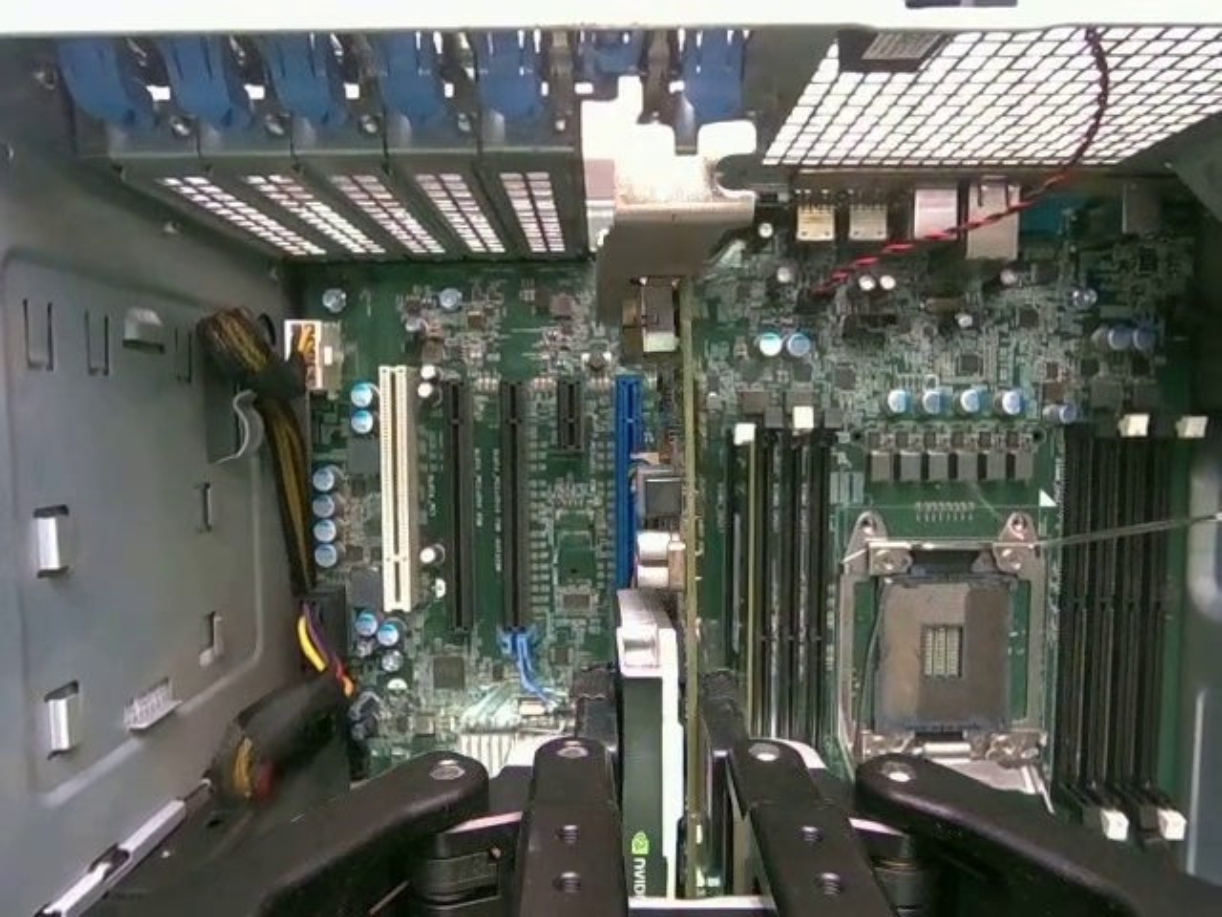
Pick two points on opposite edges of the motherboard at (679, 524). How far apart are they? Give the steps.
Actual span ≈ 31.7 cm
Edges: (315, 544), (1183, 497)
Span in the image = √((1183 − 315)² + (544 − 497)²) = 869 px
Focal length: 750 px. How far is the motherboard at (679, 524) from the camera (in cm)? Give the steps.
Depth = focal length × actual span / span in the image = 750 × 31.7 / 869 = 27.4 cm
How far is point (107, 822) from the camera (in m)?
0.171
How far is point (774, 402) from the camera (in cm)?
27.2
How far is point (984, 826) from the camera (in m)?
0.087
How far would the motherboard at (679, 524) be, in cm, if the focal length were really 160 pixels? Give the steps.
Depth = focal length × actual span / span in the image = 160 × 31.7 / 869 = 5.8 cm
